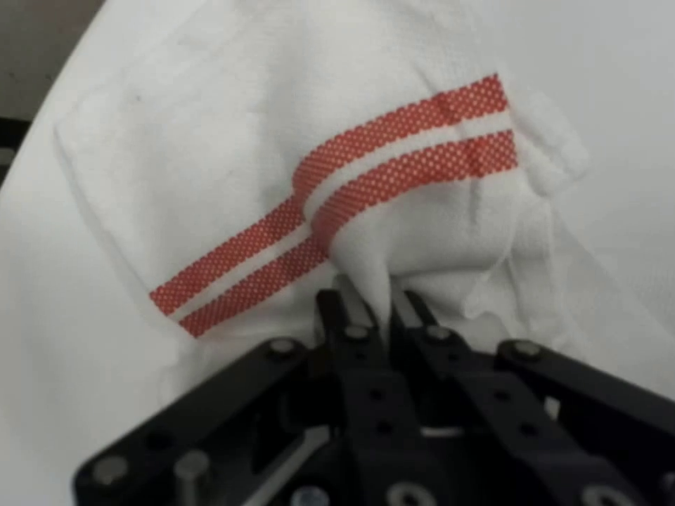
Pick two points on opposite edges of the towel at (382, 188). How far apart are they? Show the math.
Actual size ≈ 16.9 cm
Endpoints: (76, 188), (564, 188)
Apparent size = 564 - 76 = 488 px
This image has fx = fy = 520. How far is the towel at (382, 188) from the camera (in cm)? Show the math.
Distance = focal length × actual size / apparent size = 520 × 16.9 / 488 = 18.0 cm
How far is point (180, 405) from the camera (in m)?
0.099
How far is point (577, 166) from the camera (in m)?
0.165
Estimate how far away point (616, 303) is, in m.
0.173
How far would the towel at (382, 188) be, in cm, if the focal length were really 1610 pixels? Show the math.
Distance = focal length × actual size / apparent size = 1610 × 16.9 / 488 = 55.8 cm
